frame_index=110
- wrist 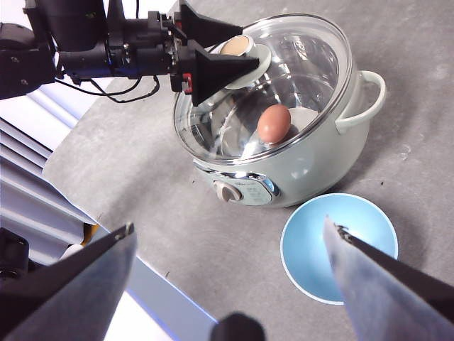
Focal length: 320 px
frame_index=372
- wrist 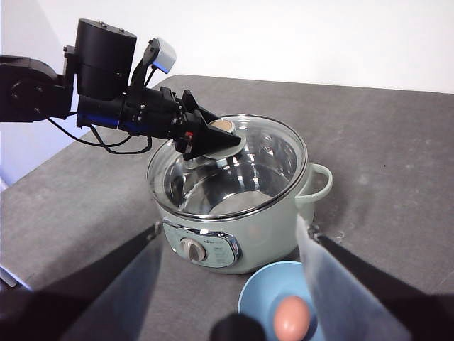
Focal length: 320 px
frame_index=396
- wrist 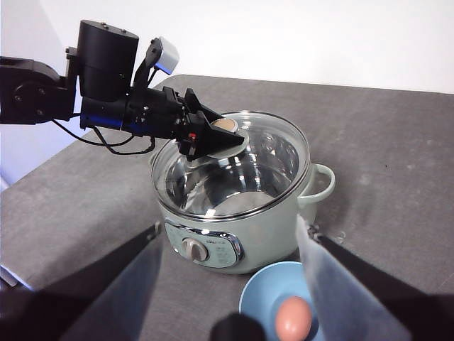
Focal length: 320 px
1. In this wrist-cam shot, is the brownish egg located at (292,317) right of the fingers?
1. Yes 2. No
1. Yes
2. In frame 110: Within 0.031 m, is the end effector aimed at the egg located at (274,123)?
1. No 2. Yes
1. No
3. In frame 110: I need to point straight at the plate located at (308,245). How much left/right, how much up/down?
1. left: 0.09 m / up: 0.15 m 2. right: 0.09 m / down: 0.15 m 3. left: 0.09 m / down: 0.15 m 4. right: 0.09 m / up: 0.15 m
2. right: 0.09 m / down: 0.15 m
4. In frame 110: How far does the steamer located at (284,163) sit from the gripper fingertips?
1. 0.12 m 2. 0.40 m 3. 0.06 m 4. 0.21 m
4. 0.21 m
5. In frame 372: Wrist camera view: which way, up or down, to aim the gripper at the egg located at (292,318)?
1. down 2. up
1. down
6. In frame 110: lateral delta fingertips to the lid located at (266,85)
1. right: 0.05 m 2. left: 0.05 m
1. right: 0.05 m
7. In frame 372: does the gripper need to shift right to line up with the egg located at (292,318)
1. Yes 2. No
1. Yes
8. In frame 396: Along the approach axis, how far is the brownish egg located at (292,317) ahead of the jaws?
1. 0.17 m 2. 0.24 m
1. 0.17 m
